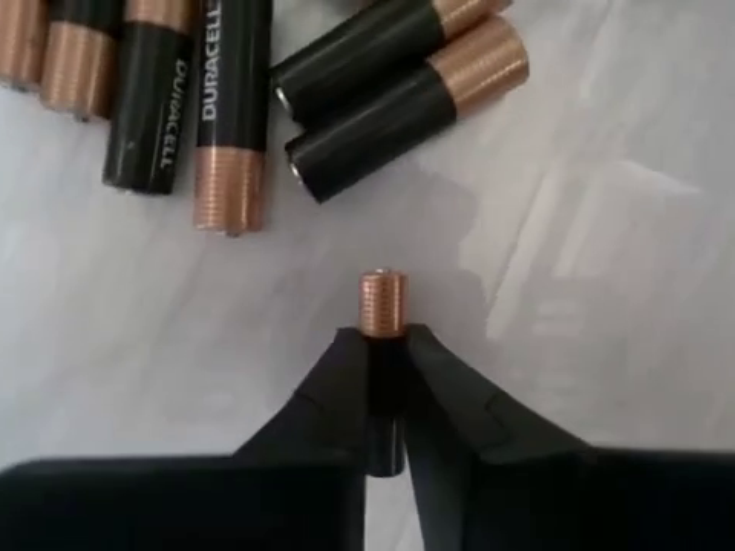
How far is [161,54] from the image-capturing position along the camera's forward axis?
8.1 centimetres

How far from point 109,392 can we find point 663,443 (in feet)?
0.358

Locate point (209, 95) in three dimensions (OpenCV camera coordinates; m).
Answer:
(-0.027, -0.031, 0.082)

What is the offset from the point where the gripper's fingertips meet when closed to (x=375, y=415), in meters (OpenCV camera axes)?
(-0.001, 0.009, -0.015)

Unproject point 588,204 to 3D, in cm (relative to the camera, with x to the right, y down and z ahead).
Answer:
(4.0, -1.3, 9.2)

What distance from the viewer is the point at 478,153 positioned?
9.0 cm

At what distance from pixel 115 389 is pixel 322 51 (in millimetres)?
75

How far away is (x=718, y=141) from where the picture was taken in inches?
3.58

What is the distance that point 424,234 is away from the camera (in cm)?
9.2

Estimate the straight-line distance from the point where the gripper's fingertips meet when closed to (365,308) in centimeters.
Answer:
2.1

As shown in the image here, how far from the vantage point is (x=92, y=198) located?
9.0cm

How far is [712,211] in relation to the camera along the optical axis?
0.304 ft

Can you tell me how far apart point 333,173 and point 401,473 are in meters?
0.060

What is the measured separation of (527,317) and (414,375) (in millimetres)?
26

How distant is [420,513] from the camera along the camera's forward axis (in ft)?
0.283

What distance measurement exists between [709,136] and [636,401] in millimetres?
50

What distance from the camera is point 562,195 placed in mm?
92

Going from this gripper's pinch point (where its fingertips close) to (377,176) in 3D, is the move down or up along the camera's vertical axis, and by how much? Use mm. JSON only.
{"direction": "up", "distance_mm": 36}

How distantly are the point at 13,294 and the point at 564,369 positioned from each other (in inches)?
4.26

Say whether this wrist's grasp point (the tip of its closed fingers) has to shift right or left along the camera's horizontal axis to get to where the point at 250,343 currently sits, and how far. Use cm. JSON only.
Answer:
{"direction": "left", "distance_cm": 2.5}

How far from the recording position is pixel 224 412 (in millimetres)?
97

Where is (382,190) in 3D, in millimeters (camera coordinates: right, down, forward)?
(3, -16, 91)
